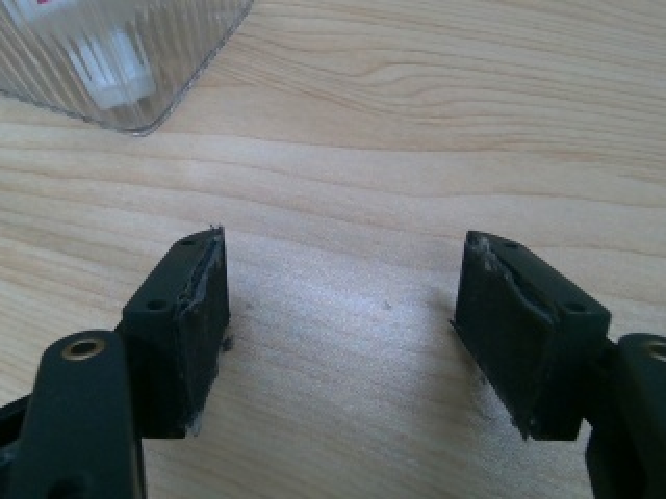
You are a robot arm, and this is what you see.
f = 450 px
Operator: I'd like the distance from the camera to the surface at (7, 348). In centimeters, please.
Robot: Estimated at 10.0cm.
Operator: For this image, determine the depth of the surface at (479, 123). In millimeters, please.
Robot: That's 142mm.
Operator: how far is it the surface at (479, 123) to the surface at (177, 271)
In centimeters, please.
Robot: Around 10.7cm, point to point.
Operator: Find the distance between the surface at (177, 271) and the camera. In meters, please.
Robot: The depth is 0.074m.
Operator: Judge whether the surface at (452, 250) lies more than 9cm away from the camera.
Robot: yep
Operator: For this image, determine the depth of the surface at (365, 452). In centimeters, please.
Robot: 9.4cm or so.
